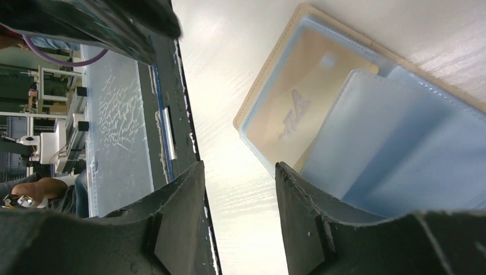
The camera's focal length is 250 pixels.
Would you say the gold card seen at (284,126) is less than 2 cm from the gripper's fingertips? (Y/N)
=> N.
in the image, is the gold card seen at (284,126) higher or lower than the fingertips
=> Higher.
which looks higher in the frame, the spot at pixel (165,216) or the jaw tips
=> The jaw tips.
